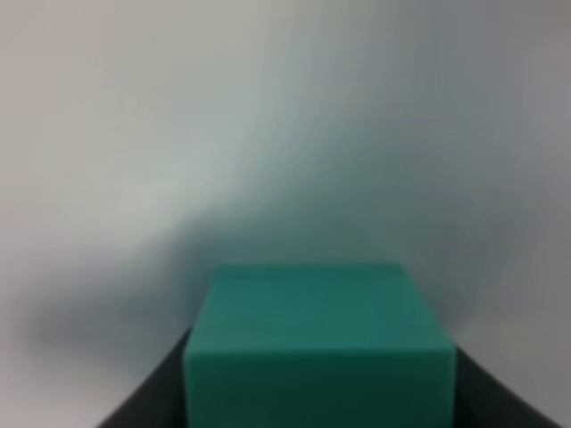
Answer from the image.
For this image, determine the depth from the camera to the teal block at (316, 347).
About 8.6 cm
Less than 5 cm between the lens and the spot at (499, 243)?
No
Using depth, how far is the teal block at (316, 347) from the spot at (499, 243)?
About 4.6 cm
